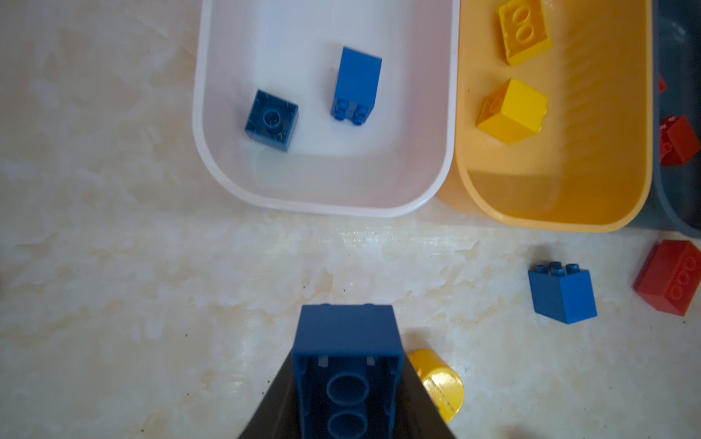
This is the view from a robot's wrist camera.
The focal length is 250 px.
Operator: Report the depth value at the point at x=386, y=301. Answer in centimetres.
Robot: roughly 22.5 cm
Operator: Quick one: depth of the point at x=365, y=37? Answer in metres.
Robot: roughly 0.225 m
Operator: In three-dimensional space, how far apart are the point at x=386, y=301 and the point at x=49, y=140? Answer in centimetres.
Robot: roughly 29.1 cm
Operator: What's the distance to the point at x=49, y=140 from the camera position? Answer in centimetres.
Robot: roughly 18.4 cm
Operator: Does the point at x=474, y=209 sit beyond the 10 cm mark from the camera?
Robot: yes
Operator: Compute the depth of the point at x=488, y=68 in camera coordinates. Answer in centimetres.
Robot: roughly 24.5 cm
